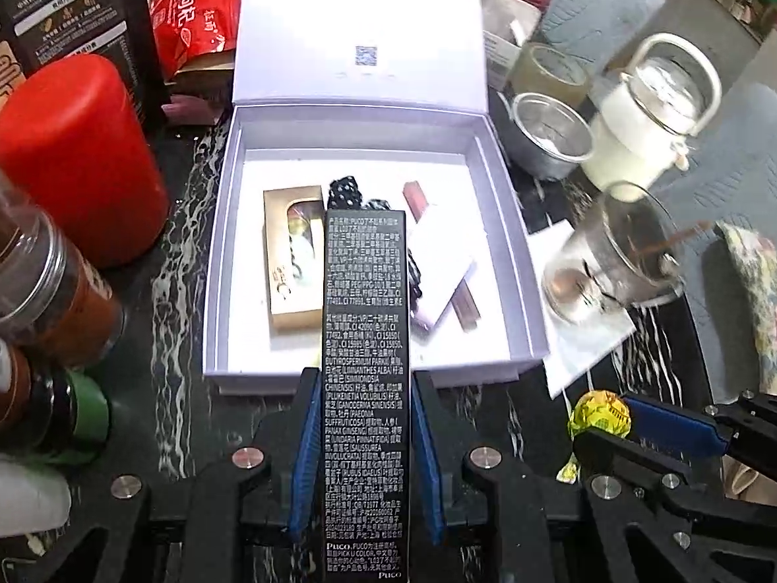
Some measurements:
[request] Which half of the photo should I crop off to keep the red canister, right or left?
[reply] Right
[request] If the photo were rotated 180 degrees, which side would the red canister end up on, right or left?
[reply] Right
